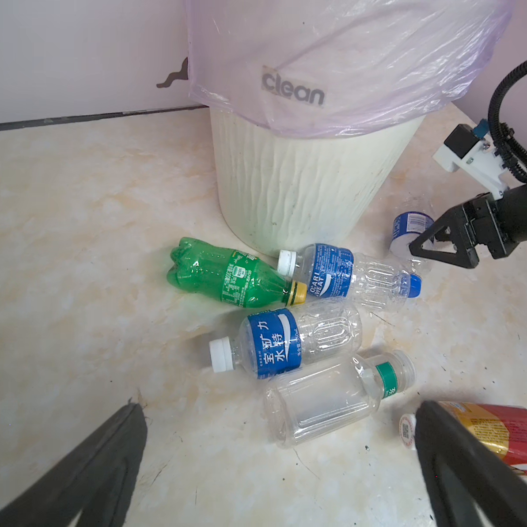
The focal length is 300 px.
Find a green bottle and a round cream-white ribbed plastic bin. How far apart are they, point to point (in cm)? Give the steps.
Green bottle: pixel (229, 274), depth ≈ 32.6 cm
Round cream-white ribbed plastic bin: pixel (297, 186), depth ≈ 29.7 cm
Offset in the image plane ≈ 11.1 cm
Depth offset = 32.6 - 29.7 = 2.9 cm
Total distance = sqrt(offset in the image plane^2 + depth offset^2) = sqrt(11.1^2 + 2.9^2) = 11.5 cm
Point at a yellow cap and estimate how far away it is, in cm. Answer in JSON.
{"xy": [300, 288], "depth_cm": 34.5}
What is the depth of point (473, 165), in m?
0.339
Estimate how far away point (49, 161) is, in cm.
44.9
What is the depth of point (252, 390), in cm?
32.1
